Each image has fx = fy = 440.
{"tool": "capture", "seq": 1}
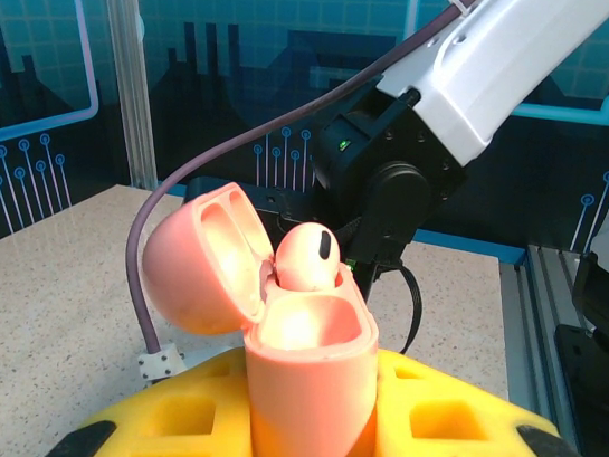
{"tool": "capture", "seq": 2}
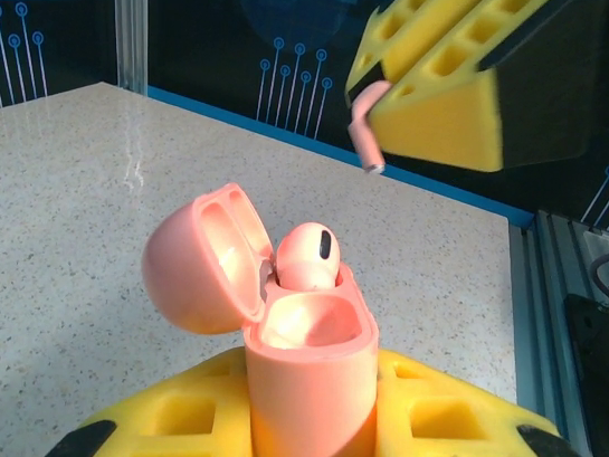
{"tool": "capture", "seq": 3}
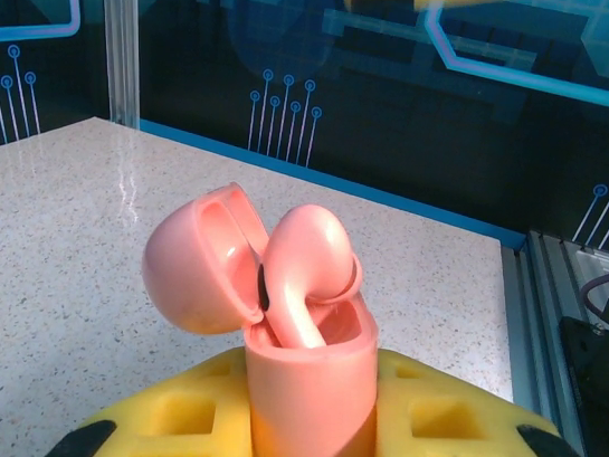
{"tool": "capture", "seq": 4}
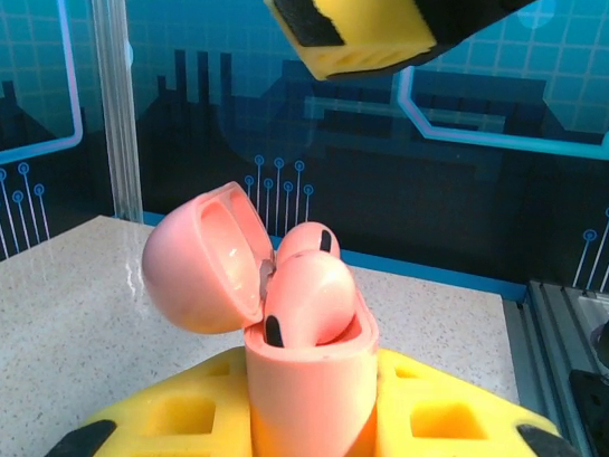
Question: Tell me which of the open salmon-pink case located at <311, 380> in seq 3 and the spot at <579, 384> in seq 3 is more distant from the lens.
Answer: The spot at <579, 384> in seq 3.

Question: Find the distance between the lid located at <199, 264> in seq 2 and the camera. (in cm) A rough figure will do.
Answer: 6 centimeters.

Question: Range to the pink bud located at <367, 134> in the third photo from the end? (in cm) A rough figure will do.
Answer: 13 centimeters.

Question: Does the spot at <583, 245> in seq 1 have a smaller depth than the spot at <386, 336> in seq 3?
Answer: No.

